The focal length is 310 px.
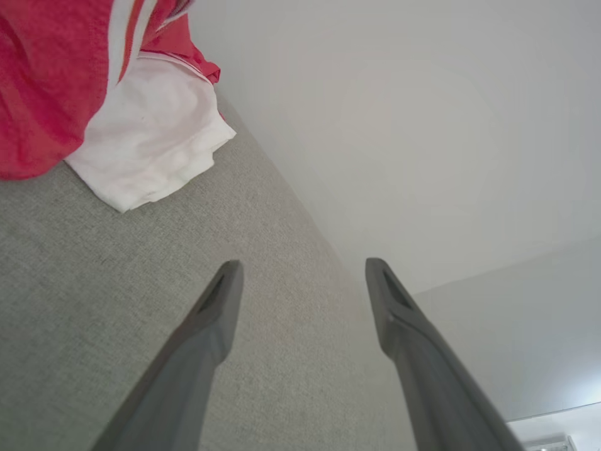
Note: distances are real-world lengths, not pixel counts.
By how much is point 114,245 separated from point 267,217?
0.155m

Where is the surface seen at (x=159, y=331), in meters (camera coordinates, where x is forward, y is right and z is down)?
(0.173, -0.078, 0.058)

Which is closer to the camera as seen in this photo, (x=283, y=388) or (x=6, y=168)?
(x=6, y=168)

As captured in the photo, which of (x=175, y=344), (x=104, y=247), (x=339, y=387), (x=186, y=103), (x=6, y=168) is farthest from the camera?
(x=339, y=387)

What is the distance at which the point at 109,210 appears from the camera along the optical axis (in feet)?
0.589

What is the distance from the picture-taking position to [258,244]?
0.277 m

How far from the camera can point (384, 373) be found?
0.366 metres

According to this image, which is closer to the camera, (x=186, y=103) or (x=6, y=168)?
(x=6, y=168)

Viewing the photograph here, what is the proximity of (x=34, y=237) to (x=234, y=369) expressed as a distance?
13.4 centimetres

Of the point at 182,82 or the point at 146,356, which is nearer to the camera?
the point at 146,356

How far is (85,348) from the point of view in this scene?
5.65 inches

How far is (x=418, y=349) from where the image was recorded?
6.8cm

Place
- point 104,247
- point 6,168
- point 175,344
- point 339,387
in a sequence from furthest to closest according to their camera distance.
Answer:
point 339,387, point 104,247, point 6,168, point 175,344

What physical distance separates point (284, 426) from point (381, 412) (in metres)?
0.154

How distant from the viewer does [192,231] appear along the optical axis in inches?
8.66

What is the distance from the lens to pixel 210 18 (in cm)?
45.4

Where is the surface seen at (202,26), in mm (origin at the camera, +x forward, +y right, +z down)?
(461, -149, -304)

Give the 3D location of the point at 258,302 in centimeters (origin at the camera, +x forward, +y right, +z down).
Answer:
(24.3, -3.3, 5.9)

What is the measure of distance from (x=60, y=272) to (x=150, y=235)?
0.174 ft

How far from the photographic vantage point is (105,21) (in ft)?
0.429

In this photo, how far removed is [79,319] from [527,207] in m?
0.678

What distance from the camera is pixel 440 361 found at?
6.4 cm

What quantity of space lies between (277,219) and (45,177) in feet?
0.653
